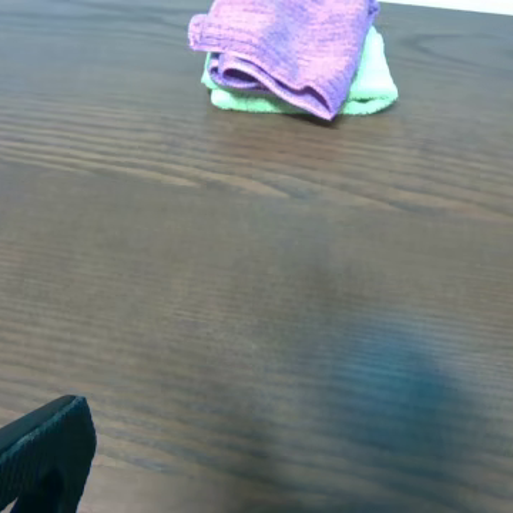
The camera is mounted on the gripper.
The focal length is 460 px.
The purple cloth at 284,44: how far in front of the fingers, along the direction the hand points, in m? 0.315 m
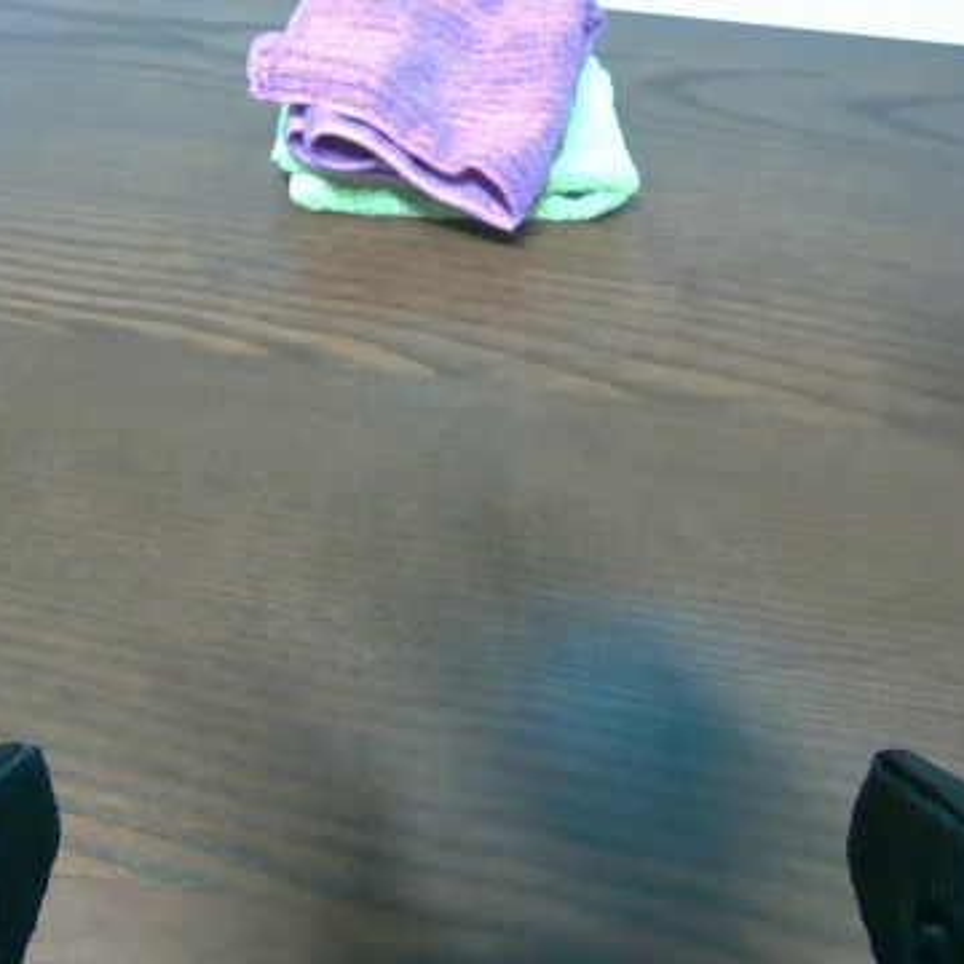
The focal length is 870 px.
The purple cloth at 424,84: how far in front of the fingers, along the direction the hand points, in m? 0.317 m
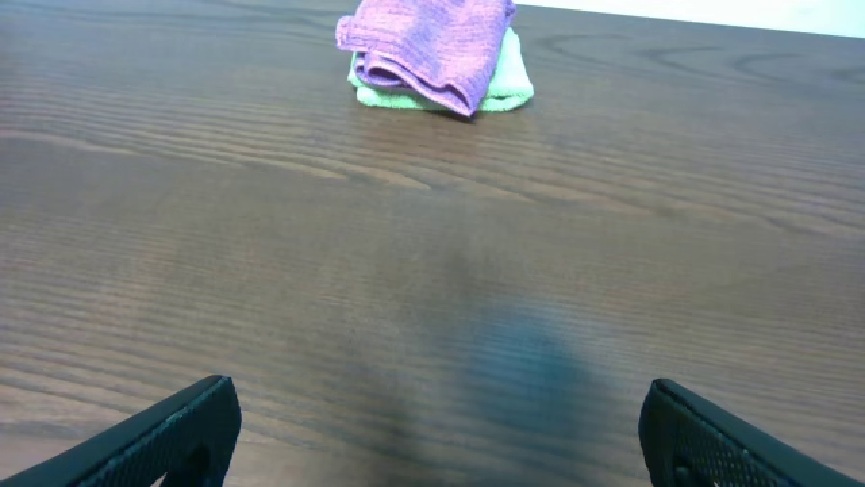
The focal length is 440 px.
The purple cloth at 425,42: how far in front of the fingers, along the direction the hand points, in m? 0.316 m
